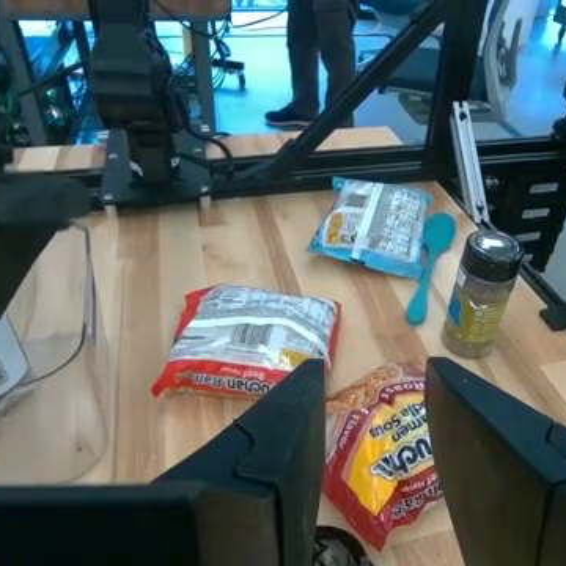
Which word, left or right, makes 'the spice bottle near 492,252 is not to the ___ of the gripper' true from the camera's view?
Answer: left
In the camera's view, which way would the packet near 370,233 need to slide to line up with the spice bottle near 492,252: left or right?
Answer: right
